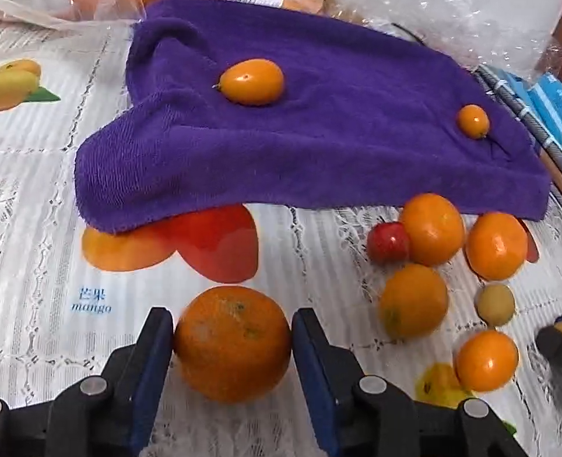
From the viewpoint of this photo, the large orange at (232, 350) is 0.10m away.
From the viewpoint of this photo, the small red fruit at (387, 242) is 0.17m away.
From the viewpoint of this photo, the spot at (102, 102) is 0.20m away.
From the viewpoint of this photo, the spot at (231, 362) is 0.10m away.
